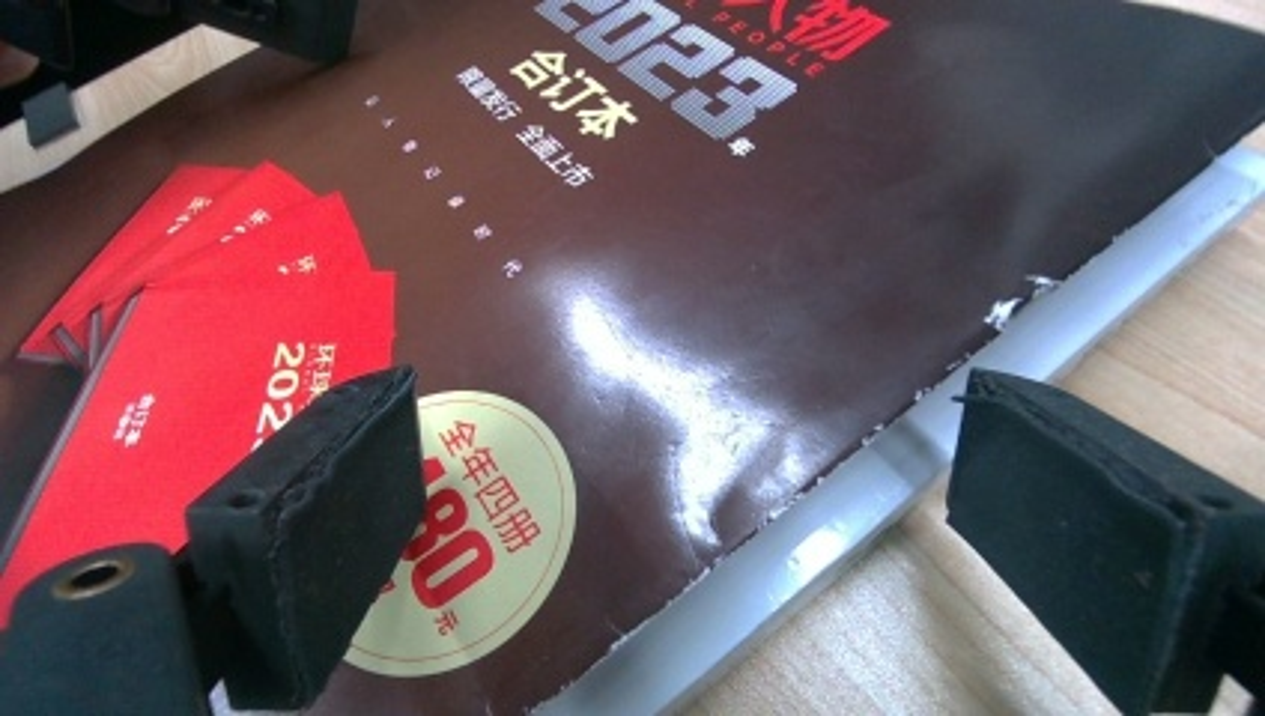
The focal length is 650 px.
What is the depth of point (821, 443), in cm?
9.4
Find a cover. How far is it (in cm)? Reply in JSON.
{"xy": [708, 204], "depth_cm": 12.3}
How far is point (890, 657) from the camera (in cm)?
11.0
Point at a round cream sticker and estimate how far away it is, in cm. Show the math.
Position in the image: (466, 589)
Edges: (438, 671), (514, 404)
Apparent size = √((514 − 438)² + (671 − 404)²) = 278 px
Real size ≈ 4.0 cm
Distance from the camera = focal length × real size / apparent size = 650 × 4.0 / 278 = 9.4 cm
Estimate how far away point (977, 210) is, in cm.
11.0
